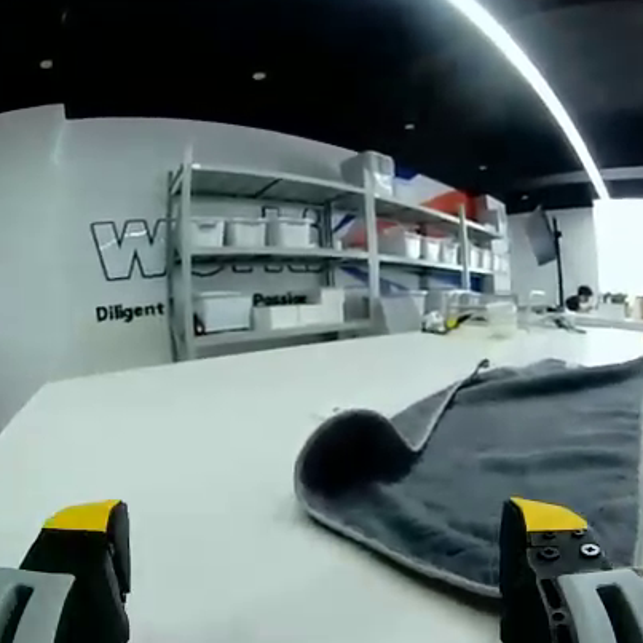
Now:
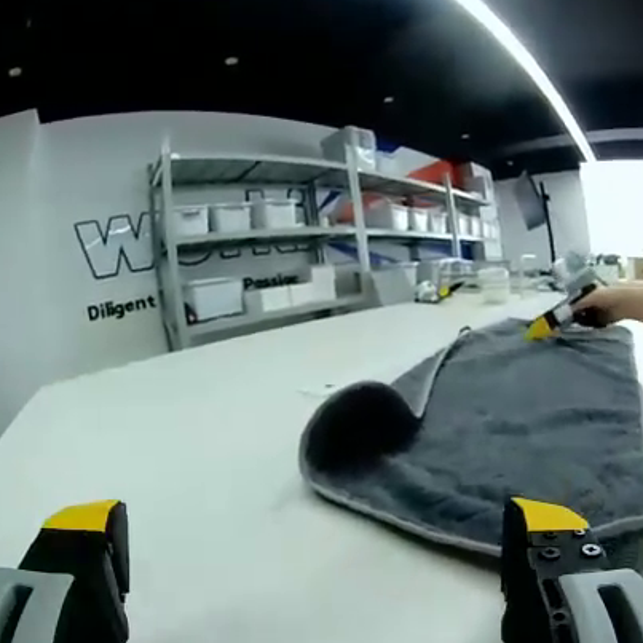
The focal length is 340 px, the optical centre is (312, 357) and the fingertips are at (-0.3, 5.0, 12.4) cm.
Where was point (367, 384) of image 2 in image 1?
[359, 412]
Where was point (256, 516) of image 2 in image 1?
[252, 529]
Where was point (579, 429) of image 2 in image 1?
[577, 472]
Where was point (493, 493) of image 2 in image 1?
[485, 531]
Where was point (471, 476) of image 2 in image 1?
[465, 512]
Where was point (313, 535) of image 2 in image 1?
[306, 557]
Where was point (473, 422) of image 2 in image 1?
[470, 457]
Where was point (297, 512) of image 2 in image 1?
[291, 533]
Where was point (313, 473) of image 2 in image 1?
[308, 495]
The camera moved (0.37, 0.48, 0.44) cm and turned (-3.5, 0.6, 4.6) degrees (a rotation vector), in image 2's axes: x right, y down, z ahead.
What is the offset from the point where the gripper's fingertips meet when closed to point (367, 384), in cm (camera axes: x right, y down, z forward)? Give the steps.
Match in image 1: (359, 412)
Lens distortion: small
Without the rotation = (359, 412) rotated by (3.5, -0.6, -4.6) degrees = (358, 387)
Shift in x = 358 - 367 = -9 px, too small to triangulate
Estimated depth: about 23.4 cm
Right of the camera = (x - centre x) * depth / focal length = (367 - 312) * 23.4 / 340 = 3.8 cm
Down from the camera = (y - centre y) * depth / focal length = (384 - 357) * 23.4 / 340 = 1.9 cm
Offset = (right, down, depth) - fingertips = (3.8, 1.9, 23.4) - (-0.3, 5.0, 12.4) = (4.1, -3.1, 11.0) cm
Between the fingers? no
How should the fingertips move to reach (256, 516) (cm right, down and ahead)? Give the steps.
Match in image 1: (252, 529)
Lens distortion: too large to triangulate
Estimated depth: about 20.1 cm
Right of the camera: about -3.7 cm
Down from the camera: about 10.3 cm
Offset = (right, down, depth) - fingertips = (-3.7, 10.3, 20.1) - (-0.3, 5.0, 12.4) = (-3.4, 5.3, 7.7) cm
Between the fingers? no
